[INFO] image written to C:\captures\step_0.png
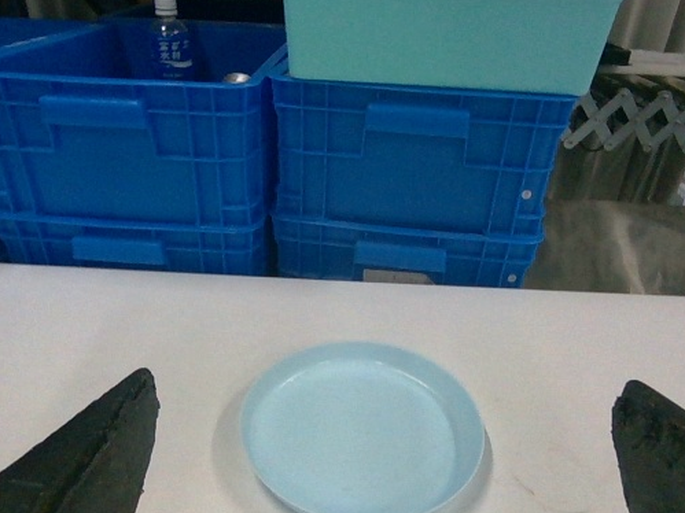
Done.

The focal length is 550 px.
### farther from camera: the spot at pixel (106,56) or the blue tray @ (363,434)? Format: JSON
{"result": "spot at pixel (106,56)"}

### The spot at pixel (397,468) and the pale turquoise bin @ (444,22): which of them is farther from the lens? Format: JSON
{"result": "pale turquoise bin @ (444,22)"}

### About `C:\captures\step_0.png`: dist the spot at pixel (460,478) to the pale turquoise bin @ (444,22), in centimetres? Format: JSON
{"result_cm": 39.8}

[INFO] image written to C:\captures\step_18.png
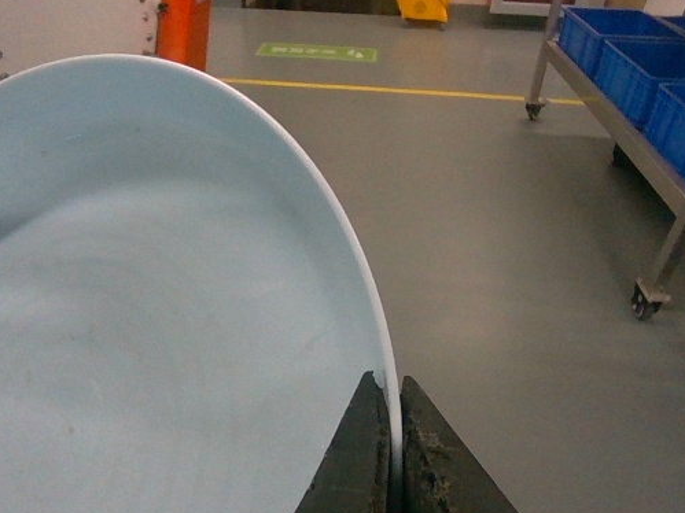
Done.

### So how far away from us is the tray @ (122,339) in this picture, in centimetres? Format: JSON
{"result_cm": 13.5}

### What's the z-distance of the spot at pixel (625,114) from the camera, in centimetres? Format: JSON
{"result_cm": 183.8}

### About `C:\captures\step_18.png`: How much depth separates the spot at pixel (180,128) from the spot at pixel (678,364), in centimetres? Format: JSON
{"result_cm": 132.9}

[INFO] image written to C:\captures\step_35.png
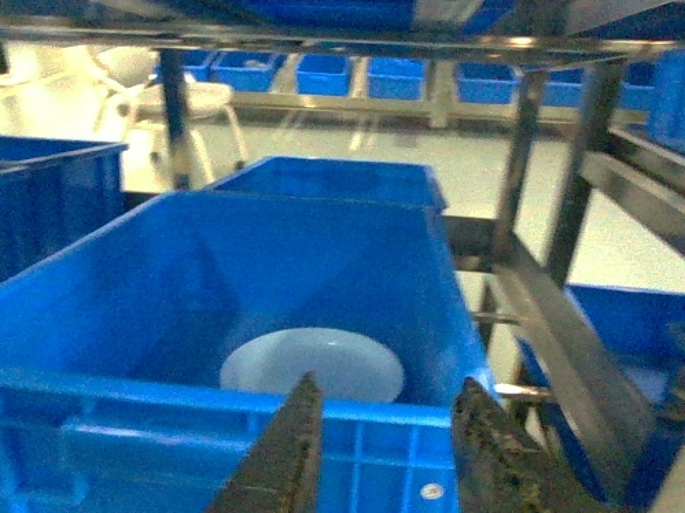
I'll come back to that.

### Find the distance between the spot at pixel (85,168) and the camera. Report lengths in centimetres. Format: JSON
{"result_cm": 101.4}

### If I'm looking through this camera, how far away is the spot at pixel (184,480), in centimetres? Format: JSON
{"result_cm": 27.2}

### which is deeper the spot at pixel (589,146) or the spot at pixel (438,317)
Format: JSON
{"result": "spot at pixel (589,146)"}

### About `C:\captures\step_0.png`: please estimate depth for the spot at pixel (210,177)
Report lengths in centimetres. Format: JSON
{"result_cm": 58.0}

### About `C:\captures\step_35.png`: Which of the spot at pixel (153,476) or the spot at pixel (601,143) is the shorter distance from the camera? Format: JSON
{"result": "spot at pixel (153,476)"}

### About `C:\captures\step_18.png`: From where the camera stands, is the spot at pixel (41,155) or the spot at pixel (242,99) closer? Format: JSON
{"result": "spot at pixel (242,99)"}

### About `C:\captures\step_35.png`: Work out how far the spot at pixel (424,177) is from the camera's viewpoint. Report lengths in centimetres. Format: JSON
{"result_cm": 110.0}

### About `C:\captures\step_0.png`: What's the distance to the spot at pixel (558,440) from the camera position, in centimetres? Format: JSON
{"result_cm": 43.0}

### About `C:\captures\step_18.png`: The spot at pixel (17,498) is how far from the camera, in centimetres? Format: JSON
{"result_cm": 12.7}

